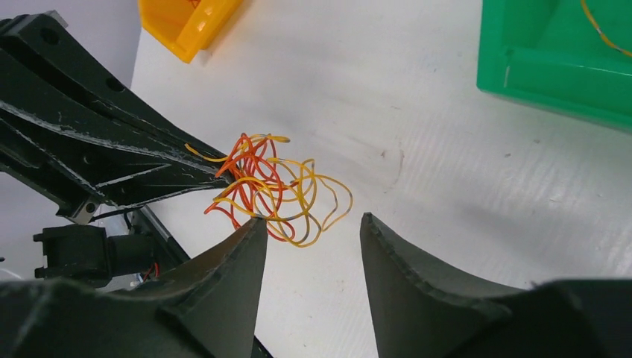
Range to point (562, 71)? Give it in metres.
0.144
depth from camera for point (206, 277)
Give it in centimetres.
7.8
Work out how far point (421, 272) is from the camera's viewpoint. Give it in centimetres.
8.0
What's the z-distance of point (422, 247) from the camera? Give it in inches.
9.0
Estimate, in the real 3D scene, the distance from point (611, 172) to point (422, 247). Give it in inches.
4.4
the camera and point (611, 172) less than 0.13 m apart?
No.
